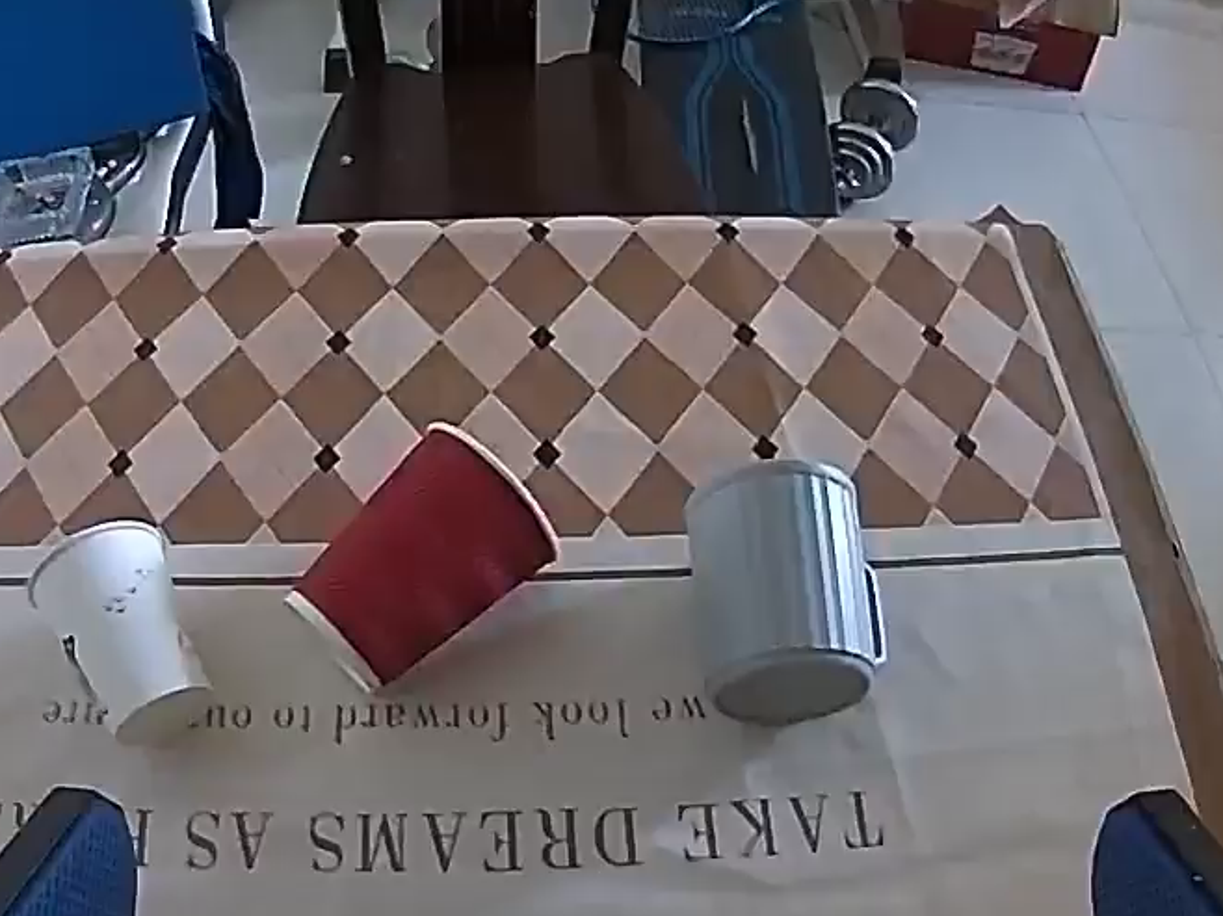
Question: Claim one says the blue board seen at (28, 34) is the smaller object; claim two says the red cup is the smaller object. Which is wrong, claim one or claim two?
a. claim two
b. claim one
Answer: b.

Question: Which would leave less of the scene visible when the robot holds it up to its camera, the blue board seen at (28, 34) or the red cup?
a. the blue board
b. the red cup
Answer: a.

